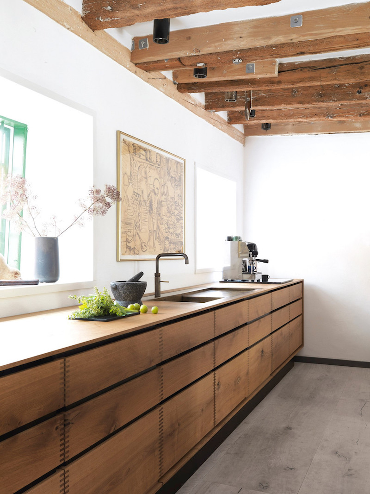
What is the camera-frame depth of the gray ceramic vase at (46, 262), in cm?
254.9
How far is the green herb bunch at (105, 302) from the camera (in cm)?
211.9
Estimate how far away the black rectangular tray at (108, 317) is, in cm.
207.2
